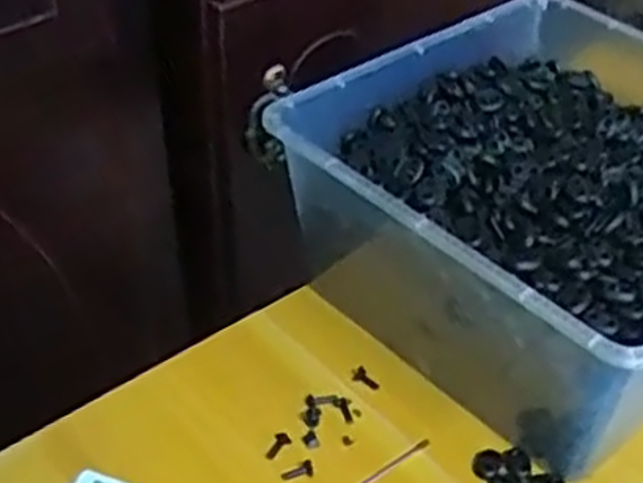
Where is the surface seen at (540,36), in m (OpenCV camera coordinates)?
(0.179, -0.166, 0.792)

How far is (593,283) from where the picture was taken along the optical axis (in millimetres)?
559

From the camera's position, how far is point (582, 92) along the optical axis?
76.4cm

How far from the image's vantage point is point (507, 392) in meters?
0.624

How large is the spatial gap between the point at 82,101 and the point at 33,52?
2.83 inches

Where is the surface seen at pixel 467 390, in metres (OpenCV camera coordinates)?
(0.098, 0.100, 0.639)

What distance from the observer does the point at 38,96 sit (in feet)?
2.196

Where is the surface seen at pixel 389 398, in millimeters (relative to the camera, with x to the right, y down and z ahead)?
(45, 104, 634)

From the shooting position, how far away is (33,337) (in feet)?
2.348

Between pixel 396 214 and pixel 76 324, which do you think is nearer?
pixel 396 214

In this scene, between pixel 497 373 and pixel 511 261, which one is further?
pixel 497 373

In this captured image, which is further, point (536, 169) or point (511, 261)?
point (536, 169)

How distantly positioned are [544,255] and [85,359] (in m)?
0.365

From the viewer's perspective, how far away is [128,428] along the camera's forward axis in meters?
0.596

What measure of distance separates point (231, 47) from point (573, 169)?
26.7 cm

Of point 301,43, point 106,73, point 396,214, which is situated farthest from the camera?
point 301,43

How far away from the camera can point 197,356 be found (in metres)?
0.654

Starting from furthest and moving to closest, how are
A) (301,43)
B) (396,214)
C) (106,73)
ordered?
(301,43) > (106,73) > (396,214)

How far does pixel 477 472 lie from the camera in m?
0.589

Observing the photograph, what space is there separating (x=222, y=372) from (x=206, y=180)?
8.94 inches

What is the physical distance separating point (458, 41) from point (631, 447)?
33.1 centimetres

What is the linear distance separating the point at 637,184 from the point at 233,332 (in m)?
0.291

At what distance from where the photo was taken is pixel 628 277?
22.00 inches
